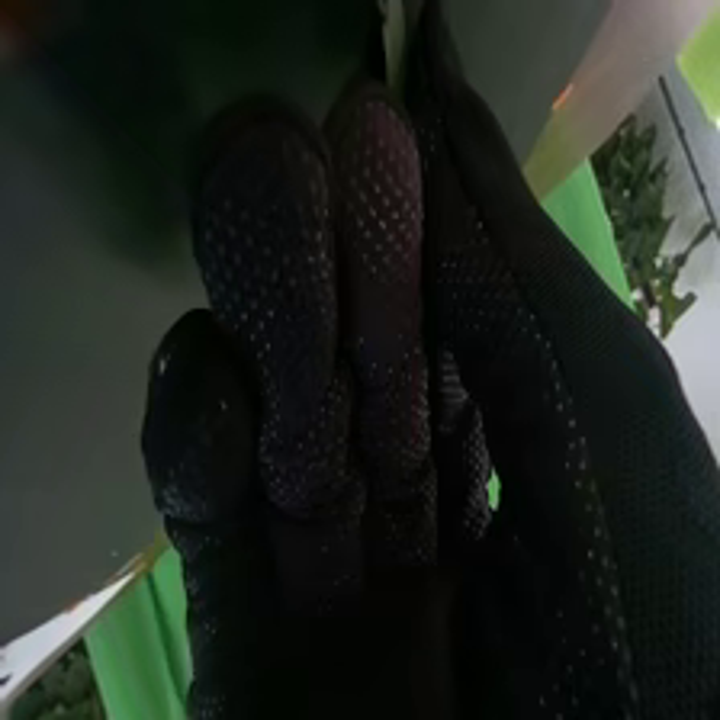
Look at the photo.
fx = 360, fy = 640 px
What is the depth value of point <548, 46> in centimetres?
15.9

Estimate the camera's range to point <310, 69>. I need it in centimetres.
8.8

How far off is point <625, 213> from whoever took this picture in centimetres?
237.0

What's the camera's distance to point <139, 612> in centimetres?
129.7

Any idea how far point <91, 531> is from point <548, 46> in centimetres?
28.4

